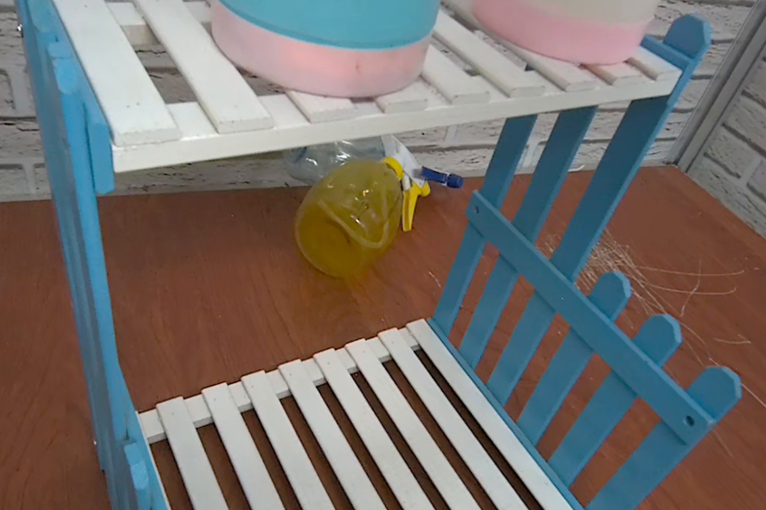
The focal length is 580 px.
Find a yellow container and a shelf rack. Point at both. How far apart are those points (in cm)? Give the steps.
Yellow container: at (350, 208), depth ≈ 54.0 cm
Shelf rack: at (108, 122), depth ≈ 17.0 cm
Offset across the image ≈ 8.7 cm
Depth offset = 54.0 - 17.0 = 37.0 cm
Distance = sqrt(offset across the image^2 + depth offset^2) = sqrt(8.7^2 + 37.0^2) = 38.0 cm
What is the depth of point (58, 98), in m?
0.159
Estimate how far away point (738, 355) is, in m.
0.598
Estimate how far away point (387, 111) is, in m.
0.208
